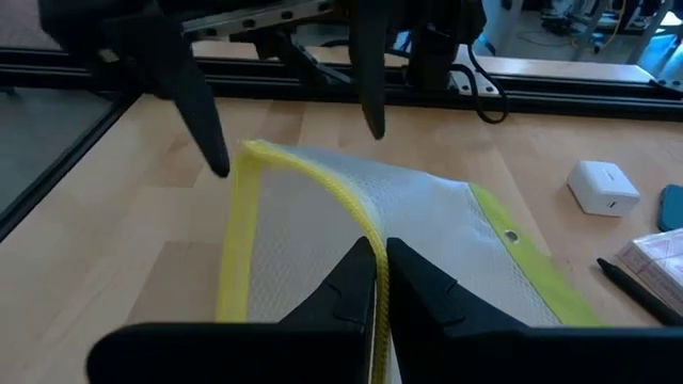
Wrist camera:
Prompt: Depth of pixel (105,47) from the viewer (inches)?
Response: Around 6.6 inches.

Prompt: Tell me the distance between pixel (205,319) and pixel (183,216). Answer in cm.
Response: Around 9.9 centimeters, point to point.

